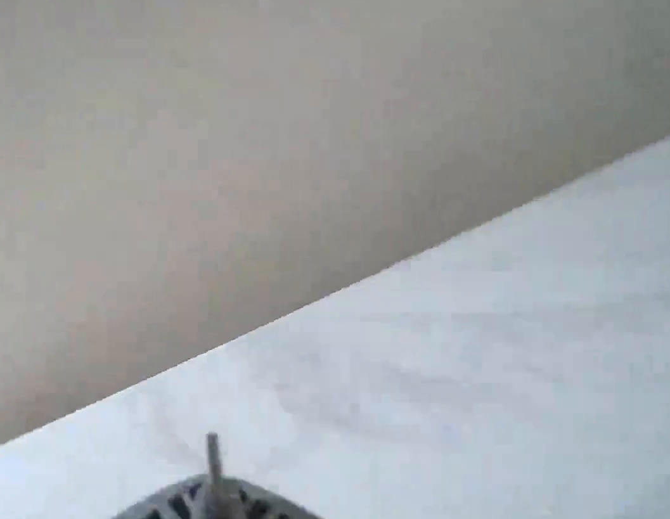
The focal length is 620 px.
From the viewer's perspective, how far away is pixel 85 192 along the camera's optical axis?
892 mm

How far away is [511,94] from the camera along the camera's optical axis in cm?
86.0

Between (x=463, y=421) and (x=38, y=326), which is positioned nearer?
(x=463, y=421)

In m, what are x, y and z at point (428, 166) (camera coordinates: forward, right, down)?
(0.888, 0.132, -0.130)

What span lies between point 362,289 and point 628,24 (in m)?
0.501

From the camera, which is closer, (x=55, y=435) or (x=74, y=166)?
(x=55, y=435)

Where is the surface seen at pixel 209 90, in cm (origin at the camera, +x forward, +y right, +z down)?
(85.3, -16.9, -23.8)

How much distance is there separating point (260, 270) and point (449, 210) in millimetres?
286

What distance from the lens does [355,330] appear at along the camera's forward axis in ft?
2.150

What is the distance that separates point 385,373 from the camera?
53.6 cm

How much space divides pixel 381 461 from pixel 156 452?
0.286 meters

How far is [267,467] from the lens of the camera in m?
0.480

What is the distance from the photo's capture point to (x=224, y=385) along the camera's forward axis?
678mm

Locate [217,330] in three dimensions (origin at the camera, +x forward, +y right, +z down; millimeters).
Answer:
(959, -181, 109)

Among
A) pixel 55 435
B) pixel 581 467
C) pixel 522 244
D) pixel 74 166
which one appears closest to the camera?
pixel 581 467

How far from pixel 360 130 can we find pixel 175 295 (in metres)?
0.373

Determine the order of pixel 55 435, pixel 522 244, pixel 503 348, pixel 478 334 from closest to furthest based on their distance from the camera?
pixel 503 348 < pixel 478 334 < pixel 522 244 < pixel 55 435

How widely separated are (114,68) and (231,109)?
175 millimetres

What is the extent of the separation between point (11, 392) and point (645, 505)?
101.1 centimetres

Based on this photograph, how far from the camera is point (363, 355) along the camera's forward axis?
59.0cm

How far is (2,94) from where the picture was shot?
2.775 ft

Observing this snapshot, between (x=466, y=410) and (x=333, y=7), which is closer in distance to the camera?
(x=466, y=410)

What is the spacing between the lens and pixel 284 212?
905 mm
